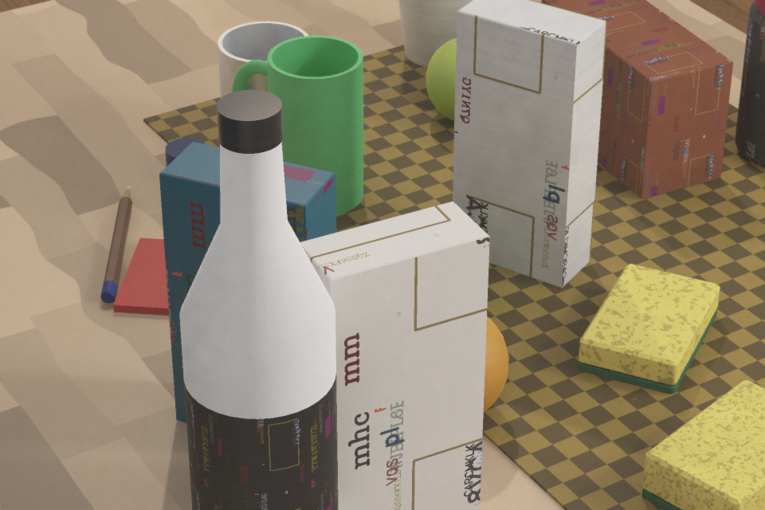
Which is closer to where the photo was taken from, the bottle @ (258, 337) or the sponge @ (649, 328)?
Answer:
Looking at the bottle @ (258, 337) and the sponge @ (649, 328), the camera sits closer to the bottle.
Depth reading at the box @ (529, 132)?
Answer:
The photo places the box @ (529, 132) at a depth of 4.1 feet.
What is the true 3D distance from the sponge @ (649, 328) to pixel (237, 37)?
Answer:
Between the sponge @ (649, 328) and pixel (237, 37), the distance is 1.3 feet.
How far would I have to move to get from the box @ (529, 132) to the bottle @ (258, 337) in a straight line?
Answer:
The vector from the box @ (529, 132) to the bottle @ (258, 337) has a length of 1.3 feet.
